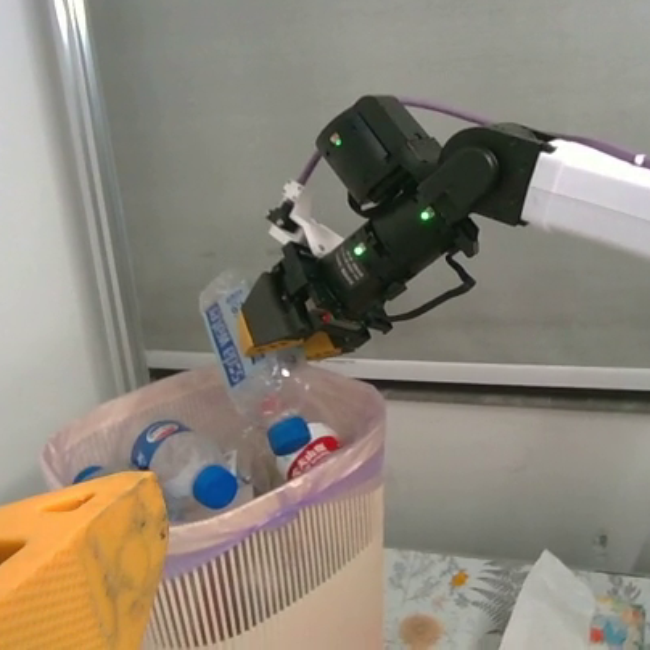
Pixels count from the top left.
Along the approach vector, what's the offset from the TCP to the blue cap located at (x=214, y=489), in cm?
29.3 centimeters
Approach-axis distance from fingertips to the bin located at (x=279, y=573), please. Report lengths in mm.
239 millimeters
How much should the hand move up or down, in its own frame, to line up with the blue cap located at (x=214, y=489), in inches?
Down 11.5 inches
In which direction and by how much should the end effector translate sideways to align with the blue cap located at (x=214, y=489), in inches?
Left 6.2 inches
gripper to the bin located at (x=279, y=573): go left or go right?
Left
